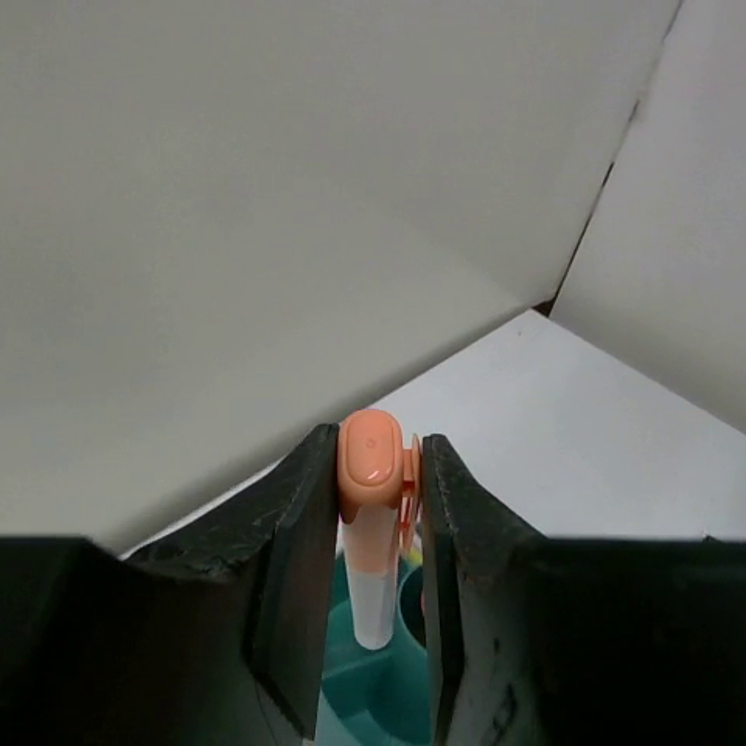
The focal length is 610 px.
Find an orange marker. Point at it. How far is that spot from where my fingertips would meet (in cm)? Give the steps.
Where the fingertips would meet: pixel (379, 447), depth ~ 14.9 cm
Orange marker: pixel (378, 470), depth ~ 13.1 cm
Forward = object depth - fingertip depth = 13.1 - 14.9 = -1.8 cm
Right of the fingertips ~ 0.1 cm
Down from the fingertips ~ 0.3 cm
Straight-line distance = sqrt(forward**2 + right**2 + down**2) = sqrt((-1.8)**2 + 0.1**2 + 0.3**2) = 1.8 cm
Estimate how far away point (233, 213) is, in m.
0.332
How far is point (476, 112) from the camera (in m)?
0.459
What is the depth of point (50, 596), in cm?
3.5
